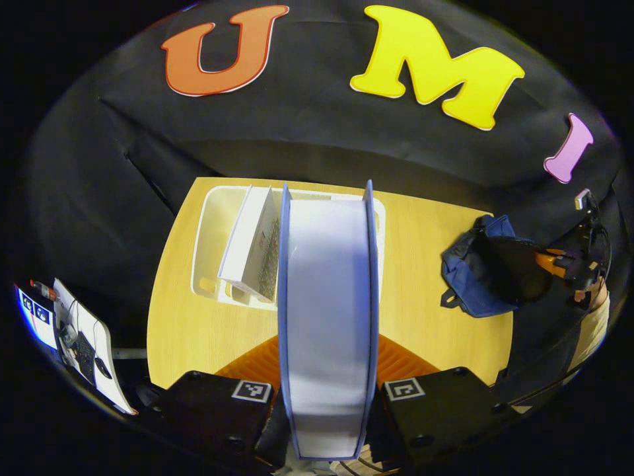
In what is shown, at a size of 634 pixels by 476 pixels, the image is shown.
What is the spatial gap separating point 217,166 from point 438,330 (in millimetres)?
860

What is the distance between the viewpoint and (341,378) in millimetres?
75

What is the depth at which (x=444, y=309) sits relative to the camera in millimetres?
460

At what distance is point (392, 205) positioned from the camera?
59.2 cm

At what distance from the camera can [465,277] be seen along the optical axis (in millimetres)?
468

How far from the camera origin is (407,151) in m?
0.426

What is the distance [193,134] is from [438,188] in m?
0.734

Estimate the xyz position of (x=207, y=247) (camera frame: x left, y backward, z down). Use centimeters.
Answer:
(23.9, -40.9, 2.3)

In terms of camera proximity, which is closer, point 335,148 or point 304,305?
point 304,305

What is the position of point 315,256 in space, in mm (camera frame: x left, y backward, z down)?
(1, -102, 10)

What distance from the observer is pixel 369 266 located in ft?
0.324

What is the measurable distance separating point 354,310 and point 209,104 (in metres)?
0.557

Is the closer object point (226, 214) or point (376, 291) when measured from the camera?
point (376, 291)

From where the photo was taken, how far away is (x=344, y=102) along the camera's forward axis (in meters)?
0.344

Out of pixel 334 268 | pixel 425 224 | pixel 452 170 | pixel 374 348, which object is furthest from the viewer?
pixel 425 224

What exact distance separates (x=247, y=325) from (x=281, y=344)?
0.432m

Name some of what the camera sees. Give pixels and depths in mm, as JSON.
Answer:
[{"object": "schoolbag", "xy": [469, 284], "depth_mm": 460}, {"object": "thick blue-covered book", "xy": [328, 297], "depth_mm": 93}, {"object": "white bookshelf", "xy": [209, 231], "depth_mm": 411}, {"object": "wooden table", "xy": [423, 251], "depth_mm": 534}]

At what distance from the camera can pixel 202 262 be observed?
0.393m
